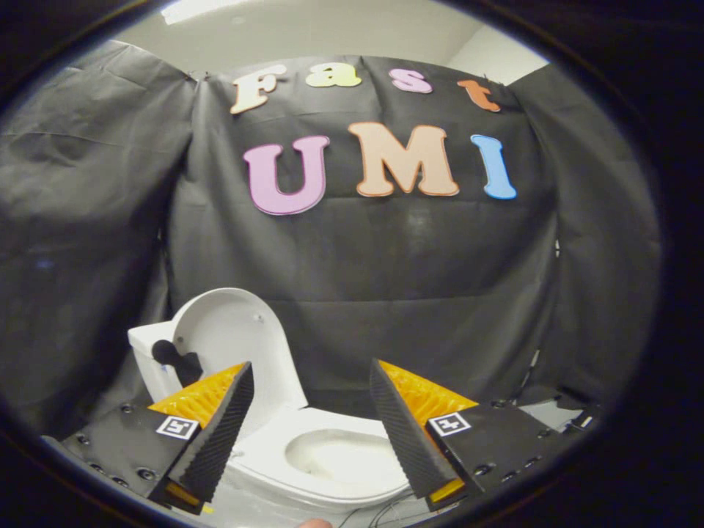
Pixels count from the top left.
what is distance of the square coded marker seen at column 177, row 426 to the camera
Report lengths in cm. about 5.0 cm
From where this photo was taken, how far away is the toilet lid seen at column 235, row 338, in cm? about 45.4 cm
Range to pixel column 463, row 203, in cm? about 71.6 cm
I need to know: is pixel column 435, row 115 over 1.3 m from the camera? no
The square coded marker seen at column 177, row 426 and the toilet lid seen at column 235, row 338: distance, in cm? about 46.1 cm
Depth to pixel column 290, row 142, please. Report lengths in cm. about 70.5 cm
